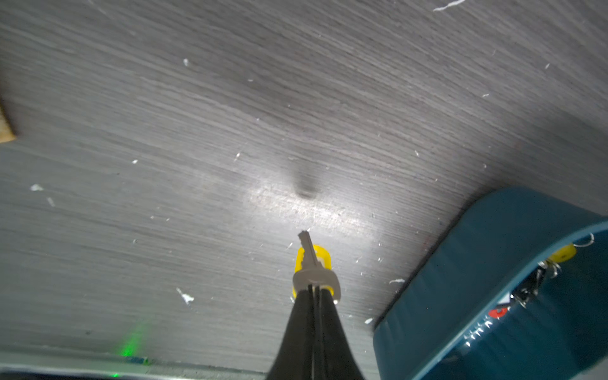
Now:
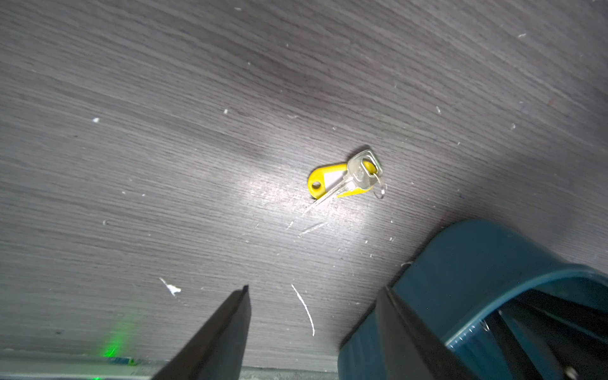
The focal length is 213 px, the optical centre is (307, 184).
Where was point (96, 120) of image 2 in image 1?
[135, 161]
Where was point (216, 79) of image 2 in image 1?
[231, 131]
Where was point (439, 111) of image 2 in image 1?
[417, 154]
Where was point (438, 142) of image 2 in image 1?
[418, 179]
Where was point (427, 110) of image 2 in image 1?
[407, 153]
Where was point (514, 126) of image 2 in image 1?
[485, 166]
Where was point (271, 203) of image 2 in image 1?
[273, 227]
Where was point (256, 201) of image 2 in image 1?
[261, 225]
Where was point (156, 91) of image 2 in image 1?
[183, 140]
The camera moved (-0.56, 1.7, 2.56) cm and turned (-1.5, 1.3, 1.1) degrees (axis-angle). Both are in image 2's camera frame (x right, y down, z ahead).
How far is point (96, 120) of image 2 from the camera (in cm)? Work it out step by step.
Same point in image 1: (135, 161)
Lens distortion: small
Corrected for the turn = (135, 161) rotated by (1.5, -1.3, -1.1) degrees = (126, 158)
Parallax in y = 158 - 120 = 38 px
Pixels from centre = 158 - 184 = -26 px
Depth = (focal length * move down - pixels from centre * move ahead) / parallax = (213 * 1.7 - (-26) * 2.56) / 38 = (362.1 - (-66.56)) / 38 = 428.66 / 38 = 11.3 cm
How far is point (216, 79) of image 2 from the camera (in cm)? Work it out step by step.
Same point in image 1: (231, 131)
Lens distortion: small, but non-square pixels can throw off triangulation
Estimated depth ≈ 11.4 cm
